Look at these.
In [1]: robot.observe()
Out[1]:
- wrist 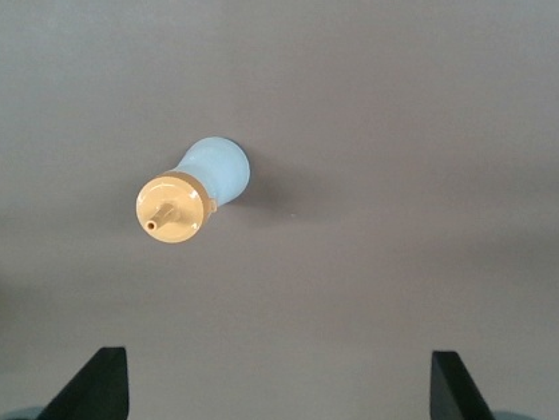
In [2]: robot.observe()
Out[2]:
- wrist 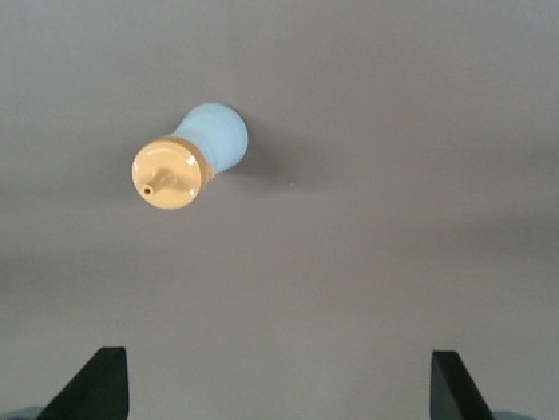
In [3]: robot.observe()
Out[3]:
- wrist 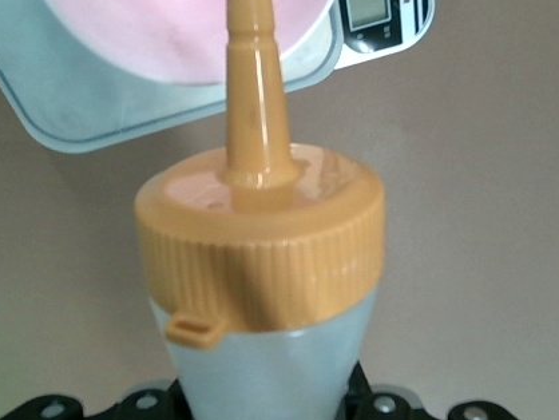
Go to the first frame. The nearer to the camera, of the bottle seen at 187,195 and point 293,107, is the bottle seen at 187,195.
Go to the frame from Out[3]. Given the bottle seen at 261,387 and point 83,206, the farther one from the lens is point 83,206.
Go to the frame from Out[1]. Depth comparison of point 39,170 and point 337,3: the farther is point 39,170.
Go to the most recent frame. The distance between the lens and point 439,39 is 280 mm.
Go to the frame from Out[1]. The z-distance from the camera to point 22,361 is 646 mm.
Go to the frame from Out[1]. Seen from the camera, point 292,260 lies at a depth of 571 mm.
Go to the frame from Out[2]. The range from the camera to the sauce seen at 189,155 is 383 mm.
